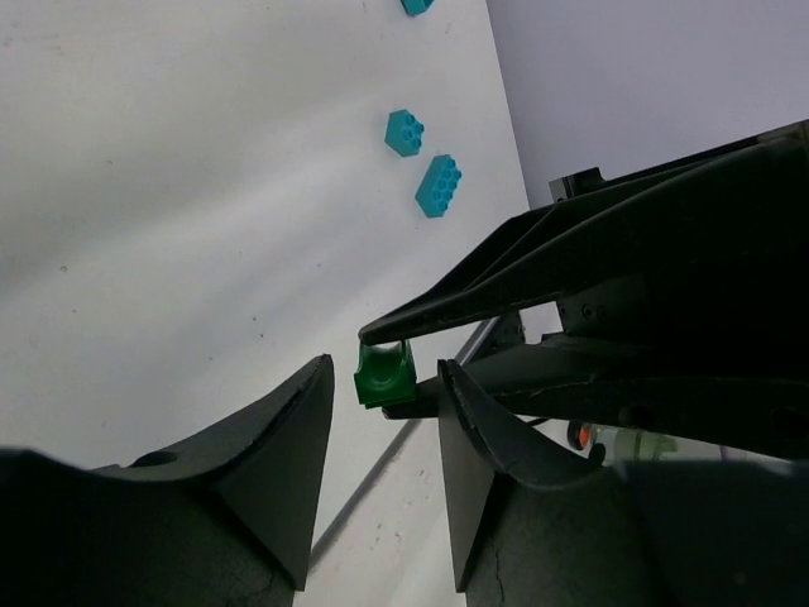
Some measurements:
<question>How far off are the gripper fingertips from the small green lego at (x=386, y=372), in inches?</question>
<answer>about 0.1 in</answer>
